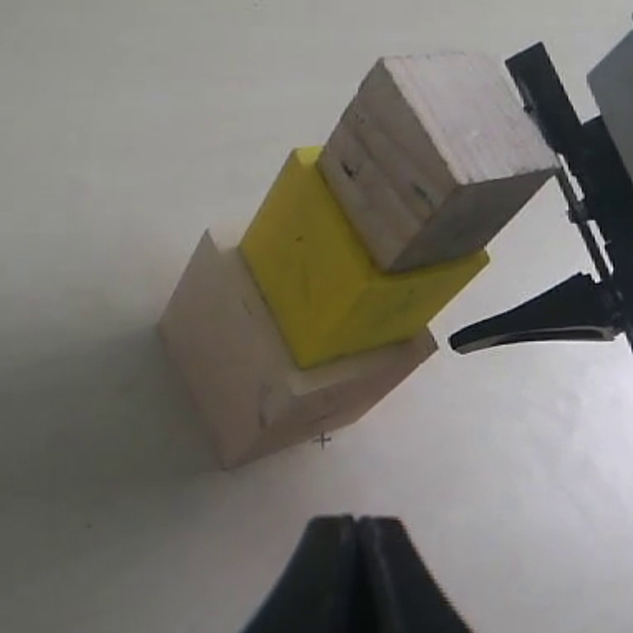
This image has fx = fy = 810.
> To shift the view from the pale wooden cube at pixel (433, 158) toward the yellow cube at pixel (337, 307), should the camera pan left or right?
Left
> To shift a zoomed-in viewing window from the yellow cube at pixel (337, 307) over to the pale wooden cube at pixel (433, 158), would the window move right or left?
Right
